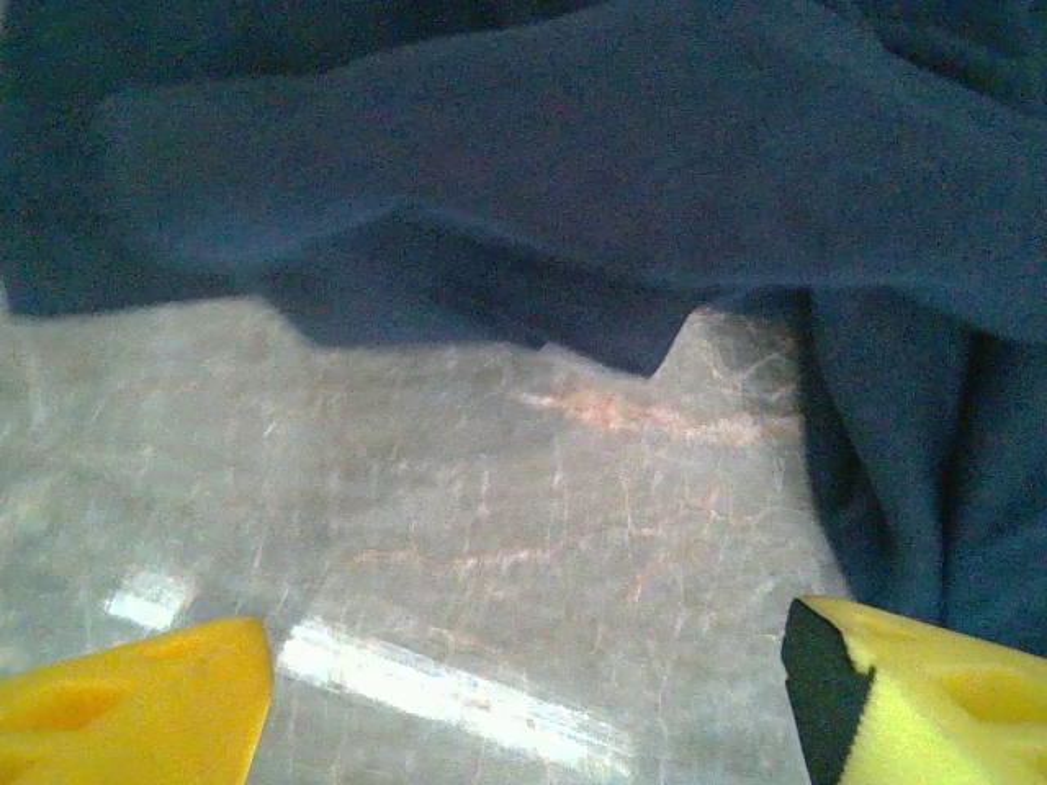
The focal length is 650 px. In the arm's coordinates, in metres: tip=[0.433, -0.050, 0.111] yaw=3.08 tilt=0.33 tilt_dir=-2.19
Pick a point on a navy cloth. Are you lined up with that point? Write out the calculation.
Navy cloth: pixel (573, 180)
Going straight down, the gripper lands at: (467, 456)
Gap right in the picture ≈ 0.020 m
Gap up in the picture ≈ 0.070 m
Picture right, in the arm's axes = (cos(yaw), sin(yaw)) = (cos(3.08), sin(3.08)) = (-0.998, 0.062)
Picture up, in the arm's axes = (-sin(yaw), cos(yaw)) = (-0.062, -0.998)
Move = gap right · picture right + gap up · picture up = 0.020 · (-0.998, 0.062) + 0.070 · (-0.062, -0.998) = (-0.024, -0.069) m
New position = tip + move = (0.433, -0.050) + (-0.024, -0.069) = (0.409, -0.119) m
Length of the move = √((-0.024)² + (-0.069)²) = 0.073 m
Lined up (within 0.02 m)? 0.073 ≥ 0.02, so no
